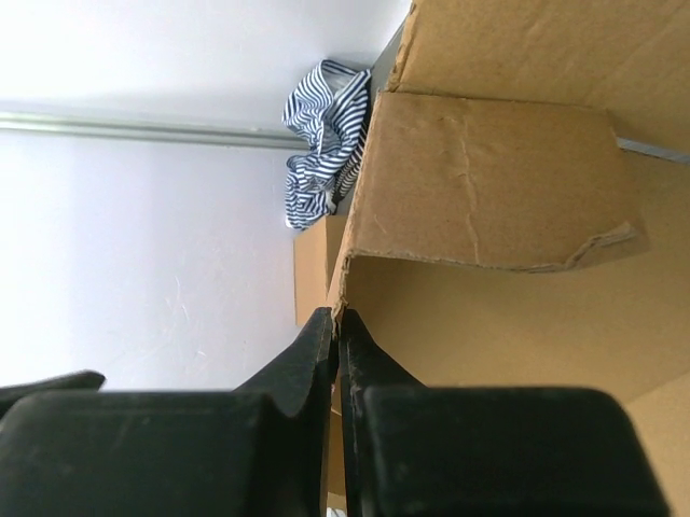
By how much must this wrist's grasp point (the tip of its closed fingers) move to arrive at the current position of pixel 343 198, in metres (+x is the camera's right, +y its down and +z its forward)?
(0.009, -0.132, 0.599)

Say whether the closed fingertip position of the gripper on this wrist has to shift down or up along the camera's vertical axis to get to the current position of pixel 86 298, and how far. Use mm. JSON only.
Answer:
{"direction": "down", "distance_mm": 48}

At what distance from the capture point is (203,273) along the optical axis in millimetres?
842

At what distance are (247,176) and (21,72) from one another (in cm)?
39.9

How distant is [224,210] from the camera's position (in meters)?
0.867

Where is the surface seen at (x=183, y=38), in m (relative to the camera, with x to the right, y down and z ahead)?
(-0.216, -0.313, 0.583)

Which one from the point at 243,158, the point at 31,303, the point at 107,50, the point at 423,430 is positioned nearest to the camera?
the point at 423,430

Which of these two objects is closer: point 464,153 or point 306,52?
point 464,153

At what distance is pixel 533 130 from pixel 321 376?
8.4cm

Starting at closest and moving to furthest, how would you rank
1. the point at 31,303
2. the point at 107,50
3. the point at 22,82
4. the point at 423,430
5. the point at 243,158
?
the point at 423,430, the point at 107,50, the point at 22,82, the point at 31,303, the point at 243,158

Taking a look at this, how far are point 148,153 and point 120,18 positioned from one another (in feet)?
1.052

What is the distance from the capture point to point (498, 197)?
0.335 feet

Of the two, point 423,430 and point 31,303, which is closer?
point 423,430

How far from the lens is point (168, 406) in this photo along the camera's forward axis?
0.112 ft

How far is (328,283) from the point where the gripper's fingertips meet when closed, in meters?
0.490

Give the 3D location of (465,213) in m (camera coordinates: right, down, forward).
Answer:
(0.029, -0.012, 0.099)

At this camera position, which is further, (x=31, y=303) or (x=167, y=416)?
(x=31, y=303)

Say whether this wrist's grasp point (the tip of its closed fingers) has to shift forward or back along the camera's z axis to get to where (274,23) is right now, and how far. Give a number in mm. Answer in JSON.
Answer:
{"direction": "forward", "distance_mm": 408}

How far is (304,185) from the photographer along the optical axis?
71.2 centimetres

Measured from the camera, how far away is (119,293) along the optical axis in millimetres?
791

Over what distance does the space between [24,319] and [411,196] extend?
34.09 inches

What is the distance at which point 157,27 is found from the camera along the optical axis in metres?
0.559

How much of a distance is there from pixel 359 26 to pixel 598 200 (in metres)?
0.552

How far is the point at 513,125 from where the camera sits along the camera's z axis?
113mm

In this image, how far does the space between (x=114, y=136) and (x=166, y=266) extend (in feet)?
0.877

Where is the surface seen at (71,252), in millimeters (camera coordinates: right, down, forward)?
(-493, -20, 773)

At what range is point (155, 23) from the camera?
55.0cm
